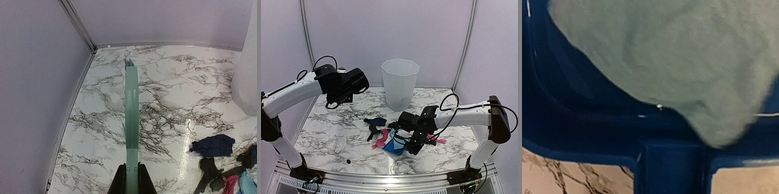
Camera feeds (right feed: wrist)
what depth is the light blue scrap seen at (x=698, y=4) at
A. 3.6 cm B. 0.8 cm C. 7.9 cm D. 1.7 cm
C. 7.9 cm
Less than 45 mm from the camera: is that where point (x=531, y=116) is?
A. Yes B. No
B. No
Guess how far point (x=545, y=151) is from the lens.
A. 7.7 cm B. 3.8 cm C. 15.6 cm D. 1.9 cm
A. 7.7 cm
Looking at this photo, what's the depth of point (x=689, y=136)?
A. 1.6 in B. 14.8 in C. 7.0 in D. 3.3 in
D. 3.3 in
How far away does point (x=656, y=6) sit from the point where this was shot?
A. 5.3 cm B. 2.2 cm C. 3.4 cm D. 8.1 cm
D. 8.1 cm
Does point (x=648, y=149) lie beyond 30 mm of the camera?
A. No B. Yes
B. Yes
